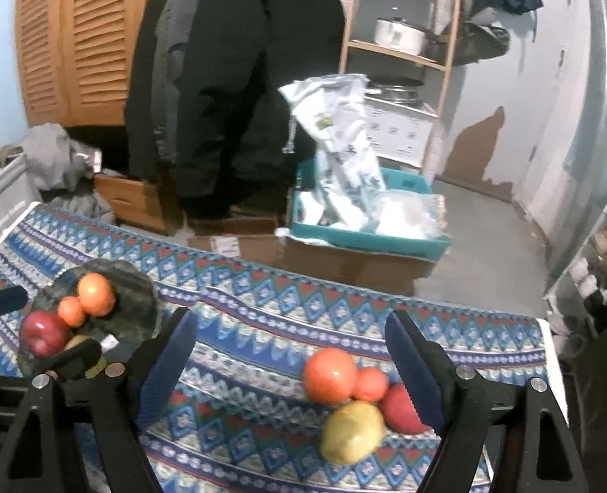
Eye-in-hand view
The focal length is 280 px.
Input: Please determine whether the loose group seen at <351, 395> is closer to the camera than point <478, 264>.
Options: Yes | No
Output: Yes
